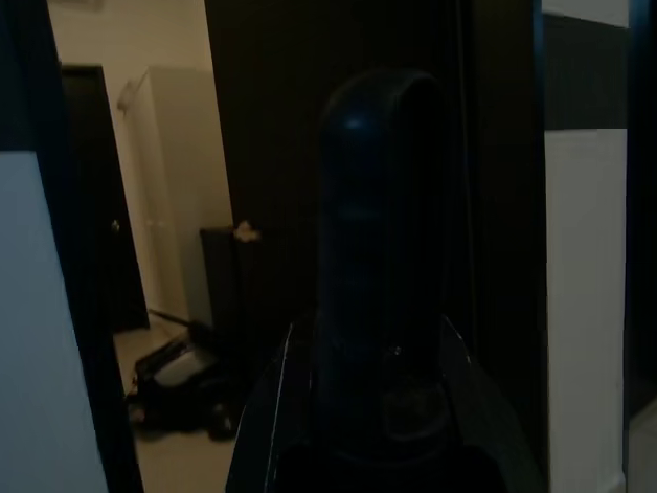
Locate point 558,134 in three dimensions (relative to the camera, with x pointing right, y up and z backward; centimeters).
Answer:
(40.1, 19.6, -73.2)

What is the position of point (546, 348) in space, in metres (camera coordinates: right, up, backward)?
(0.395, -0.184, -0.764)

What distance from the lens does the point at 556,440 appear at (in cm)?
79.5

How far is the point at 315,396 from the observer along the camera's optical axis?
0.070 meters

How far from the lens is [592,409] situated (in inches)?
33.16

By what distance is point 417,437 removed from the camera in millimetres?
65

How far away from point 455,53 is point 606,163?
0.362m

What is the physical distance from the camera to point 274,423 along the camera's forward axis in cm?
6.9

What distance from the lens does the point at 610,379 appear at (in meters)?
0.863

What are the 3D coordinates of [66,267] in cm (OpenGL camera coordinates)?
(-26.7, -2.1, -42.7)

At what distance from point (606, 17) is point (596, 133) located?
287mm

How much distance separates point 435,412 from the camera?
0.068 m

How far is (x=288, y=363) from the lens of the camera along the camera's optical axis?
0.253ft

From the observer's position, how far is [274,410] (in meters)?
0.071
